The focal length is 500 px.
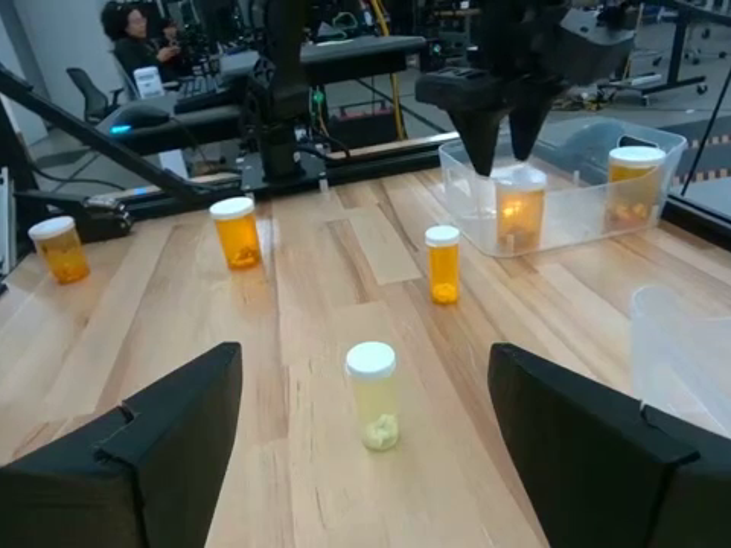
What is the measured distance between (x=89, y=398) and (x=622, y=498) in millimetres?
387

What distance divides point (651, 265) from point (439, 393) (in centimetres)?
24.0

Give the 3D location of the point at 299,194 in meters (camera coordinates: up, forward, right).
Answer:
(0.118, 0.730, -0.099)

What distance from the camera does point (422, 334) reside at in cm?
38.9

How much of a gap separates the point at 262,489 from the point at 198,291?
0.870ft

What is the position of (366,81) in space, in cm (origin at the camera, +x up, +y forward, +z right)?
(46.5, 120.1, -0.1)

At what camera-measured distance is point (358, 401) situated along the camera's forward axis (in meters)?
0.283

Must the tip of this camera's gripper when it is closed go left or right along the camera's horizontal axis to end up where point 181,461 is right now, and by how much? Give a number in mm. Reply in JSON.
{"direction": "left", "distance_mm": 29}

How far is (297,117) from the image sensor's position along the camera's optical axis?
0.675m

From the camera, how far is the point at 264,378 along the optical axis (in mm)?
363

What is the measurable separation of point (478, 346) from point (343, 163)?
0.478 meters

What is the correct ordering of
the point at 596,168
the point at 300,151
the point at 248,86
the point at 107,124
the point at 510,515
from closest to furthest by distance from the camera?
the point at 510,515 < the point at 596,168 < the point at 248,86 < the point at 300,151 < the point at 107,124

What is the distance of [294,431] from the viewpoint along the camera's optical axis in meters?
0.313

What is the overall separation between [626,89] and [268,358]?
464.1 centimetres

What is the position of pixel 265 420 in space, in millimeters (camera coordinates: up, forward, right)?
(-97, 324, -67)

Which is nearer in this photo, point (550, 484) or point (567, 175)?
point (550, 484)

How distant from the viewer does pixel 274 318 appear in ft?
1.423

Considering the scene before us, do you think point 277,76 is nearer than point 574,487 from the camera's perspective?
No

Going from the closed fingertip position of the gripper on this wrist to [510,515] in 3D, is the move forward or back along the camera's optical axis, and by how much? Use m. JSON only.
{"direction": "forward", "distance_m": 0.140}

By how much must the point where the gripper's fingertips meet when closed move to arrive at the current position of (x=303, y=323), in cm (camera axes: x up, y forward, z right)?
(-2.3, 31.1, -5.6)

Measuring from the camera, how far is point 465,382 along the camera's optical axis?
0.337m

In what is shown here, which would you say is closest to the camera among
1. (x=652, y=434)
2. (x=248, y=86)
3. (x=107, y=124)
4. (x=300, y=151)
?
(x=652, y=434)

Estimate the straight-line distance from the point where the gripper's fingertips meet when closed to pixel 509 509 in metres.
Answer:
0.187

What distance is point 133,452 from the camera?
5.8cm

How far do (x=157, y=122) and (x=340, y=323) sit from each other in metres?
0.901

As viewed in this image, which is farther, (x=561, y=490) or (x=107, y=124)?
(x=107, y=124)

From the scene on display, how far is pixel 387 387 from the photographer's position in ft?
0.908
